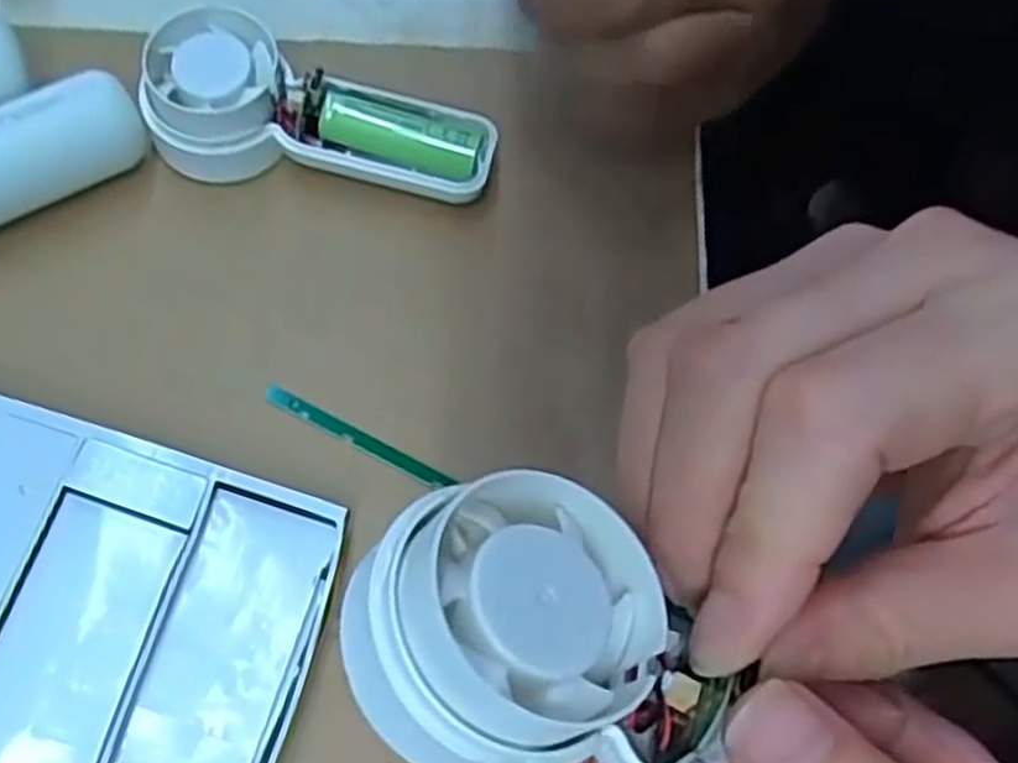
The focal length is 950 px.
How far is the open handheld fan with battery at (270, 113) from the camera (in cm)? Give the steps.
Edge pixels: (137, 93), (494, 124)
Physical span ~ 11.3 cm
Span in the image = sqrt((494 - 137)**2 + (124 - 93)**2) = 358 px
Depth = focal length * physical span / span in the image = 950 * 11.3 / 358 = 30.0 cm
